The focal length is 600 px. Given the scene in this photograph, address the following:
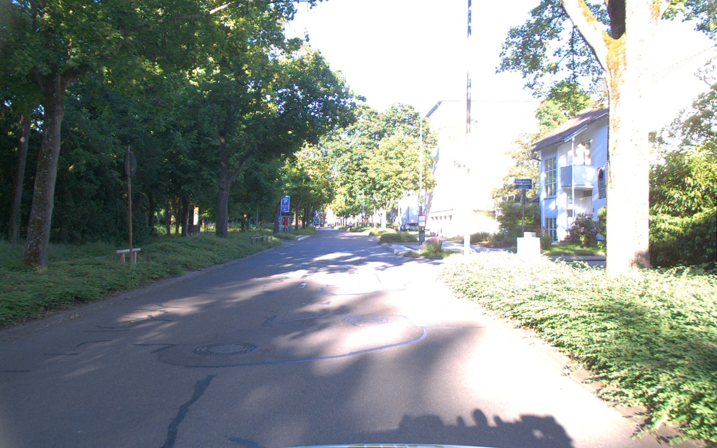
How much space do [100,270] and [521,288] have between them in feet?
30.5

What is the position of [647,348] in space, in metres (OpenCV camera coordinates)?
(2.46, 1.06, 5.24)

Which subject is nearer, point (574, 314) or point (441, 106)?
point (574, 314)

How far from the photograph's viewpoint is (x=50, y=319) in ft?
31.2

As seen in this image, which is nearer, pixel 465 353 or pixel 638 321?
pixel 638 321

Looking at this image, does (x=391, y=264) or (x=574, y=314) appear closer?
(x=574, y=314)

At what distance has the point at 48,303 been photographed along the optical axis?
32.3 ft

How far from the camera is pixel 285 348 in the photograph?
7.31m

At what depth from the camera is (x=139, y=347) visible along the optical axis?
759 centimetres

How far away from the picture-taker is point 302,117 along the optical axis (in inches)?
1066

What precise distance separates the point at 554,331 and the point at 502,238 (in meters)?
28.7

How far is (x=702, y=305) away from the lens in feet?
17.5

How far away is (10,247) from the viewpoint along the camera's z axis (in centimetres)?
2016

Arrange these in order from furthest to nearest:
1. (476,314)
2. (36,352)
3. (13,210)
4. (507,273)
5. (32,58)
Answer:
1. (13,210)
2. (32,58)
3. (507,273)
4. (476,314)
5. (36,352)

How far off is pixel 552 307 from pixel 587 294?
0.47 metres

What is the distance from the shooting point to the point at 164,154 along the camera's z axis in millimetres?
31547

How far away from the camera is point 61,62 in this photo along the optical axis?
14.2 metres

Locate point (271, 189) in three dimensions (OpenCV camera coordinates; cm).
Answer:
(-625, -200, 4047)

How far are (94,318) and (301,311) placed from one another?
11.4ft

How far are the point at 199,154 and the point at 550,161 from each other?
2150cm

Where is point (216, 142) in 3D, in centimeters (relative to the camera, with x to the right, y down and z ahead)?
(-860, -431, 3494)

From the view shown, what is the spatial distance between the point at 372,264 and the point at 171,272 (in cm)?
761

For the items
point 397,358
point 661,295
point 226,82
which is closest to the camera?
point 661,295
